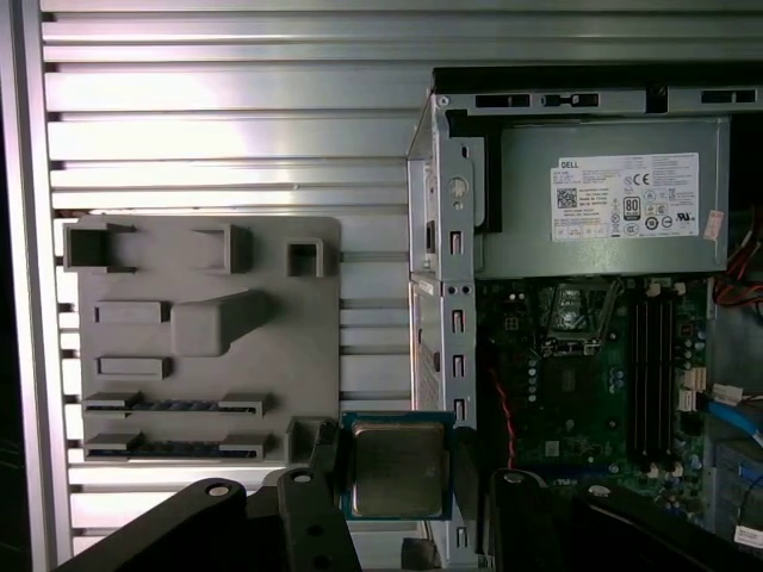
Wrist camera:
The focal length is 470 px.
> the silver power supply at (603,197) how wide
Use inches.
Approximately 3.1 in.
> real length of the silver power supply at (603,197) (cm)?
Approximately 11.8 cm.
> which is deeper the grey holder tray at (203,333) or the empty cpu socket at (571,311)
The empty cpu socket sits farther back.
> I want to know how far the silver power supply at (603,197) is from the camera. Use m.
0.241 m, roughly.
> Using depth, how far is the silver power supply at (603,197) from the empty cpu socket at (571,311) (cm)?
16.2 cm
